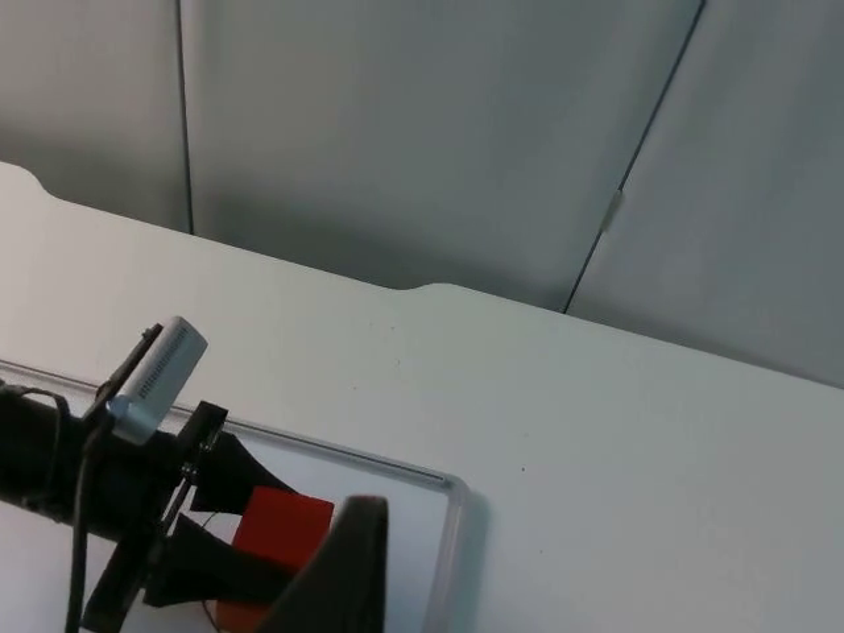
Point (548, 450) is 0 mm above the table.
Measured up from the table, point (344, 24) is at 222 mm.
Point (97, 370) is 0 mm above the table.
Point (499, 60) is 229 mm above the table.
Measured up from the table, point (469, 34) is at 244 mm.
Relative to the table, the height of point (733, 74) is 271 mm.
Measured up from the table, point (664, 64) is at 263 mm.
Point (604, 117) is 207 mm above the table.
